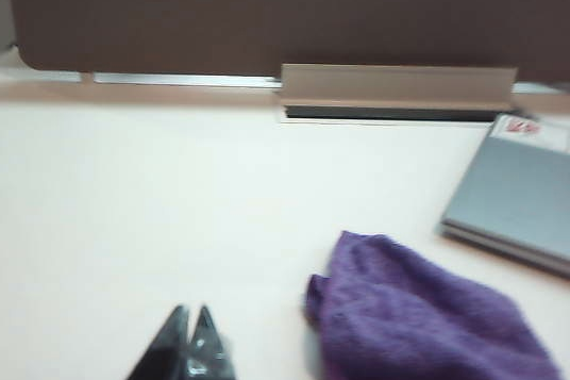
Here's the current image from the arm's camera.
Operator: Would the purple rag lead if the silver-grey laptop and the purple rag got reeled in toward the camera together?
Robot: yes
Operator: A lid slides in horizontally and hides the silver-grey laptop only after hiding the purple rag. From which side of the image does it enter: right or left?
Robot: left
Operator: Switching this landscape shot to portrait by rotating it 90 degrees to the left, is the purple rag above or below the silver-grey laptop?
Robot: below
